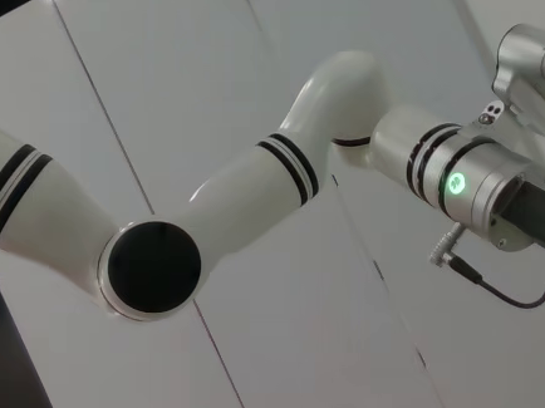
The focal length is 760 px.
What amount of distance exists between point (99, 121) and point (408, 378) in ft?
2.662

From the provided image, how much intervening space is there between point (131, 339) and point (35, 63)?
60.0 cm

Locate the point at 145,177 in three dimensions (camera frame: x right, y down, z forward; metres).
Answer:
(-0.262, -0.055, 1.572)

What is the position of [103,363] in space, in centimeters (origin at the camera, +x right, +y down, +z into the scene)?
(-33.0, 31.2, 152.1)

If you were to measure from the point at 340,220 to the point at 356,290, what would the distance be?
0.470 feet

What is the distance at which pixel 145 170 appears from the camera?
1.573 meters

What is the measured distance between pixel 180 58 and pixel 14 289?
56.8 cm

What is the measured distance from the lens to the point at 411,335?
1.500m

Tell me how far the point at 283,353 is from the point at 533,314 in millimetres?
494

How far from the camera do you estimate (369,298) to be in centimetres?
151.1

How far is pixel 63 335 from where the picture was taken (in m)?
1.529

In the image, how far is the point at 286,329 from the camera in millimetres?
1543

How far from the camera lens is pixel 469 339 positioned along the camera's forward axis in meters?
1.477

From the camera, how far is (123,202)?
1569 mm

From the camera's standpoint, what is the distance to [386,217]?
58.96 inches

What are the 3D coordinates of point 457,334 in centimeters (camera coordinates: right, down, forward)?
(36.0, 25.4, 148.1)

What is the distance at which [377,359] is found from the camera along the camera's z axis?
4.972 ft
